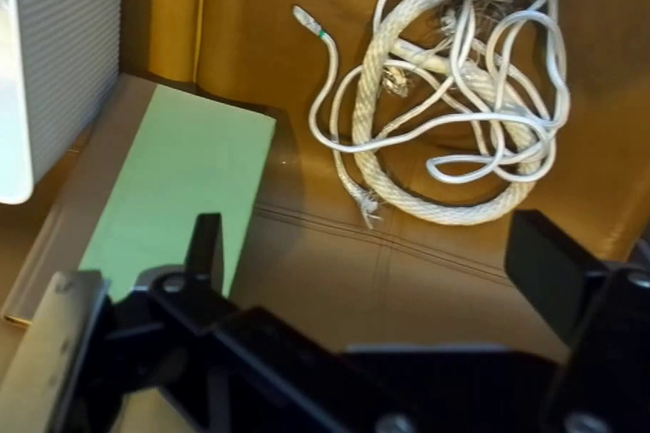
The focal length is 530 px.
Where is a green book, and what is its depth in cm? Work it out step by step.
Pixel: (189, 176)
Edges: (113, 185), (247, 224)
Size in pixels = sqrt((247 - 113)^2 + (224 - 185)^2) = 140 px
Real size ≈ 10.9 cm
Distance from the camera = focal length * real size / size in pixels = 530 * 10.9 / 140 = 41.3 cm
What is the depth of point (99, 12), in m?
0.421
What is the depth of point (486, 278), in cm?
50.3
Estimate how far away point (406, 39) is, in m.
0.438
